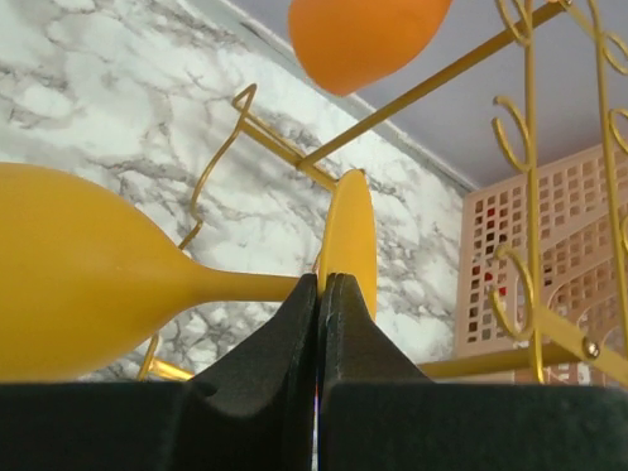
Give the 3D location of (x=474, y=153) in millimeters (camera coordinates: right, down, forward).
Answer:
(237, -121, 788)

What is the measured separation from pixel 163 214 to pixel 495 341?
0.422 m

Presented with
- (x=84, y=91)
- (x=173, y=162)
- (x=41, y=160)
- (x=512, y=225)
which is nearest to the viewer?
(x=41, y=160)

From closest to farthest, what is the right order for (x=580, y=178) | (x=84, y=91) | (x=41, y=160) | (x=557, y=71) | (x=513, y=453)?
(x=513, y=453) → (x=41, y=160) → (x=84, y=91) → (x=557, y=71) → (x=580, y=178)

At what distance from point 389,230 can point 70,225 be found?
0.543m

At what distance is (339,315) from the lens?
0.108 meters

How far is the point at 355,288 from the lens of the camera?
129 mm

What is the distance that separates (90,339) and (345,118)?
556 mm

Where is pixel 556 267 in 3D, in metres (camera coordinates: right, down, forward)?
(0.332, 0.043, 0.727)

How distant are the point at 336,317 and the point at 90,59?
0.453 meters

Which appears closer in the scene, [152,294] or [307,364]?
[307,364]

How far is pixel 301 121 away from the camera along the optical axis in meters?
0.632

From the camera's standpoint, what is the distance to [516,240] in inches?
28.19

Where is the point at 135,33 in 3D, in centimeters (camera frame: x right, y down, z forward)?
(-16.7, -19.0, 51.7)

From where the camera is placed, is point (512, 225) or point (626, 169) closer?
point (626, 169)

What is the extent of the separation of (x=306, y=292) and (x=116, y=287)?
0.237ft

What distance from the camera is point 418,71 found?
65.9cm

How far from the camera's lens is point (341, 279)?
13.5cm

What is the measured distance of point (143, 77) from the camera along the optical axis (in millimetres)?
510

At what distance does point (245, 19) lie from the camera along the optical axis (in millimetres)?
621

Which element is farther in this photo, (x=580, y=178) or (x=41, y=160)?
(x=580, y=178)

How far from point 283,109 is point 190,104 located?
12.0cm

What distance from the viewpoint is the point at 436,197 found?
77.4 centimetres
